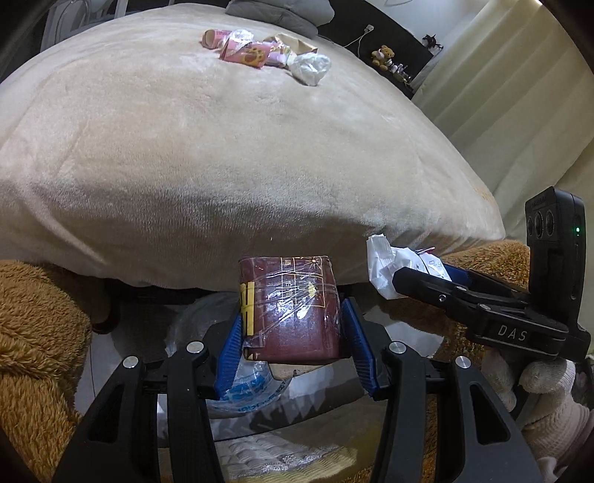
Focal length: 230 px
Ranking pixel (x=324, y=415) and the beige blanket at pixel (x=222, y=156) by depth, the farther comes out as pixel (x=324, y=415).
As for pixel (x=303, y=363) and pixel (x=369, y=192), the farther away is pixel (x=369, y=192).
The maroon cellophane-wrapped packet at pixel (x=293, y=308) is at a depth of 100 millimeters.
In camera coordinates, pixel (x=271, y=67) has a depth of 260 millimeters.
